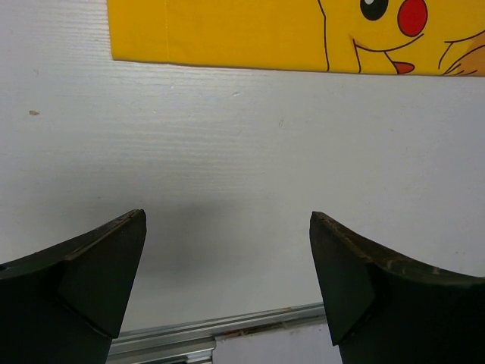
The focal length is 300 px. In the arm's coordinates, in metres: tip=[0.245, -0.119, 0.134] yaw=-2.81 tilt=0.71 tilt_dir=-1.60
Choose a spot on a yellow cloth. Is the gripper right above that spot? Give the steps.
Yellow cloth: at (421, 37)
Going straight down, the gripper lands at: (191, 174)
Gap right in the image ≈ 0.224 m
Gap up in the image ≈ 0.124 m
Image right, in the arm's axes = (cos(yaw), sin(yaw)) = (cos(-2.81), sin(-2.81)) = (-0.946, -0.326)
Image up, in the arm's axes = (-sin(yaw), cos(yaw)) = (0.326, -0.946)
Move = gap right × image right + gap up × image up = 0.224 × (-0.946, -0.326) + 0.124 × (0.326, -0.946) = (-0.171, -0.190) m
Target = tip + move = (0.245, -0.119) + (-0.171, -0.190) = (0.074, -0.309) m
Length of the move = √((-0.171)² + (-0.190)²) = 0.256 m
Lined up (within 0.02 m)? 0.256 ≥ 0.02, so no
